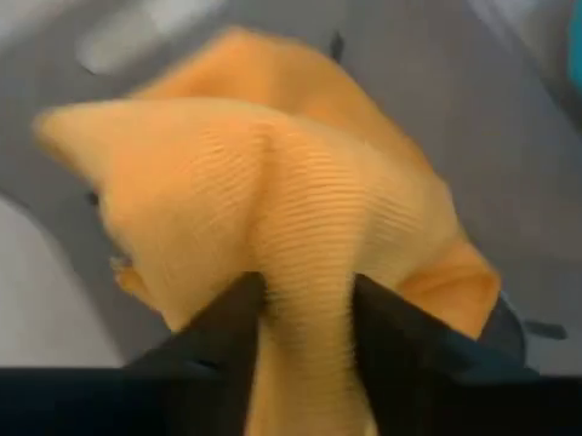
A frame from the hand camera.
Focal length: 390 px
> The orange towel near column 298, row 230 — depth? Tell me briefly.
It's 3.7 inches away.
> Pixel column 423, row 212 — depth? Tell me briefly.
It's 4.5 inches away.
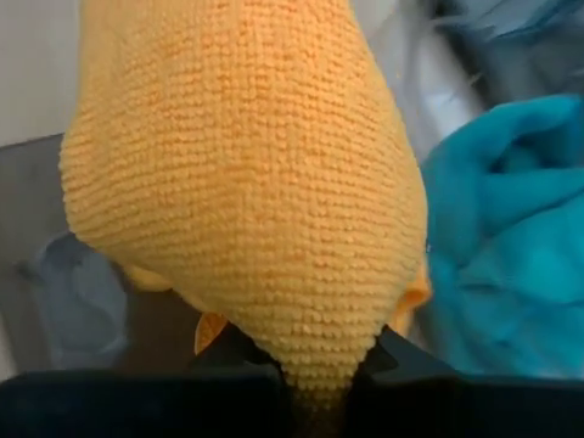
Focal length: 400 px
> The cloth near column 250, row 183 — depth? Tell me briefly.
It's 2.8 inches away.
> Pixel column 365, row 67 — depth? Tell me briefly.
It's 3.4 inches away.
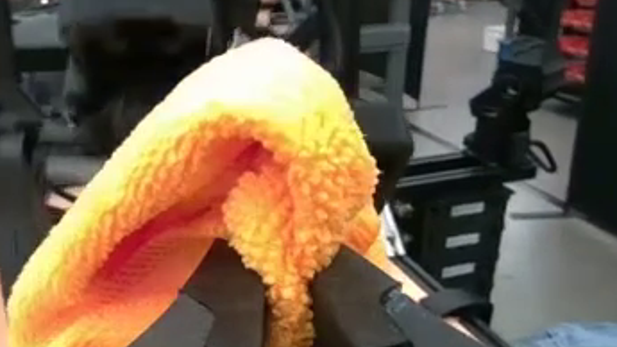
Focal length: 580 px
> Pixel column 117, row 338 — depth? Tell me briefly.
It's 3.9 inches away.
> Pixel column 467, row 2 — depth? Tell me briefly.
It's 221.2 inches away.
